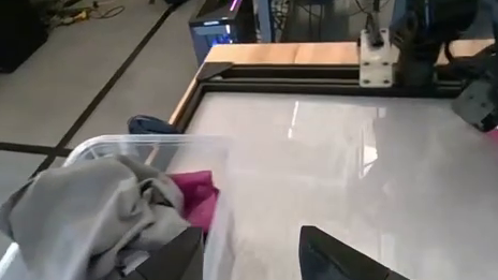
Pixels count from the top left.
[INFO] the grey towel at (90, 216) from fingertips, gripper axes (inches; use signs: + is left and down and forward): [5.0, 2.9, 7.0]
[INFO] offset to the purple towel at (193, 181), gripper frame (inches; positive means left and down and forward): [1.7, 2.6, 9.5]
